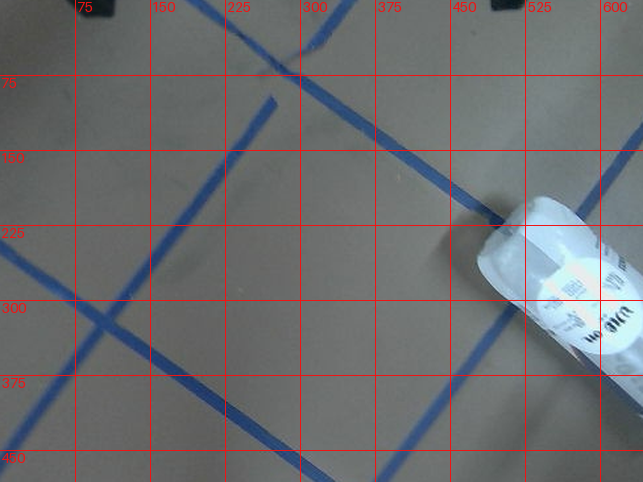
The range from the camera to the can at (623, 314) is 0.387 meters.
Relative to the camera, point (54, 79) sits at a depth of 0.472 meters.
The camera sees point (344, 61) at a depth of 0.465 meters.
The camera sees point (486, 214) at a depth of 0.463 meters.
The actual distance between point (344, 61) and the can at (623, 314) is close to 0.268 meters.
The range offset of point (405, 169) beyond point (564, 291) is 0.073 meters.
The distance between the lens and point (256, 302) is 0.469 meters.
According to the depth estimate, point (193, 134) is 0.469 meters from the camera.
